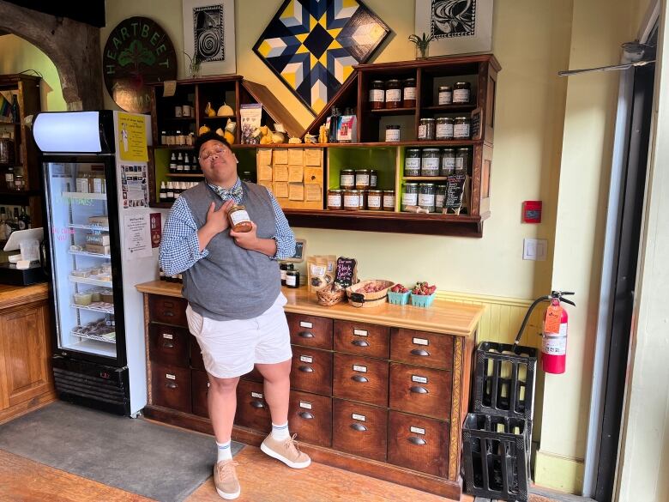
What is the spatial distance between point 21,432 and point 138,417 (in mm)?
681

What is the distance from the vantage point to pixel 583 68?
2525 mm

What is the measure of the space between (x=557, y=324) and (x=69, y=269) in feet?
10.5

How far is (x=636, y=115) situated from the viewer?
7.79ft

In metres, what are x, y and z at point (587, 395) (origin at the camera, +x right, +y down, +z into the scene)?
(1.31, 0.75, 2.71)

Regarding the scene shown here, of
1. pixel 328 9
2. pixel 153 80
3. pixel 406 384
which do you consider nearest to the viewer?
pixel 406 384

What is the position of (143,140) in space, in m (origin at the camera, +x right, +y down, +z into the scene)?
(-1.26, -0.73, 3.45)

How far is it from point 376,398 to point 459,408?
0.44 m

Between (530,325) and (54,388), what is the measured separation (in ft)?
10.6

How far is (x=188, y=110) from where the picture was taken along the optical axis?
11.5ft

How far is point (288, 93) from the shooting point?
340 centimetres

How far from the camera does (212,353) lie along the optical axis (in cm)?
259

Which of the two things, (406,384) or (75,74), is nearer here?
(406,384)

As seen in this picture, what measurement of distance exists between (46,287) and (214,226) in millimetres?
1813

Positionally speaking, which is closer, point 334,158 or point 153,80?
point 334,158

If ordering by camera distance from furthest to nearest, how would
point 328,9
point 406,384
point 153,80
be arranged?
point 153,80 > point 328,9 > point 406,384

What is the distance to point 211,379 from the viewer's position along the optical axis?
8.85ft

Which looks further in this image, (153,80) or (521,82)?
(153,80)

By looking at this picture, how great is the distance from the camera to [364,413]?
2.84 m

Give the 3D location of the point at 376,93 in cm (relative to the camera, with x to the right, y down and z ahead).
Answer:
(24, -87, 289)

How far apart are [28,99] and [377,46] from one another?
3054 millimetres

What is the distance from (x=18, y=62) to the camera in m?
4.48

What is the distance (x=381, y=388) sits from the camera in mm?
2785
